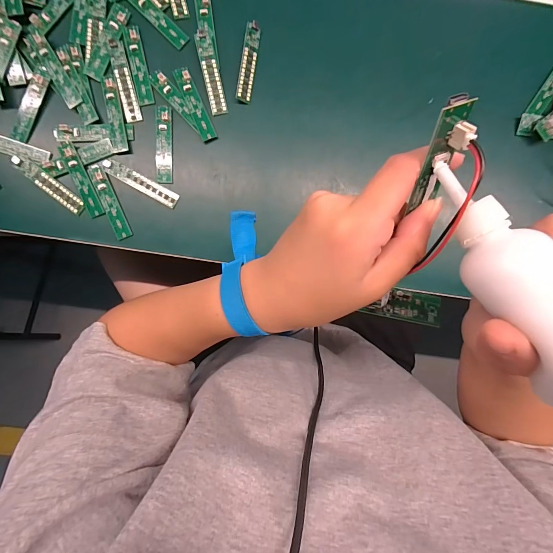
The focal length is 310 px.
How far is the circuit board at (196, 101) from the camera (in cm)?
34.6
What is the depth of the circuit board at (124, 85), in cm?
34.1
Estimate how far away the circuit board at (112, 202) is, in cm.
34.7
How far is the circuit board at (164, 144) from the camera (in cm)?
34.8
